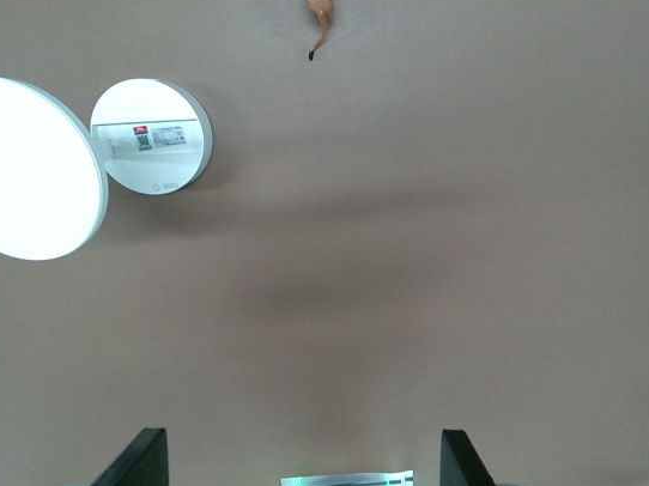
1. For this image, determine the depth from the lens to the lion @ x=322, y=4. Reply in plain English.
The distance from the camera to the lion @ x=322, y=4 is 443 millimetres.
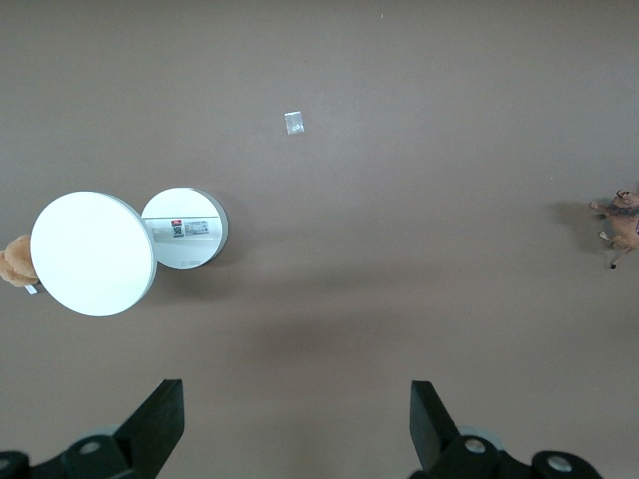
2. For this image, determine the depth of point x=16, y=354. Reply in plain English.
The distance from the camera to point x=16, y=354 is 608 millimetres.
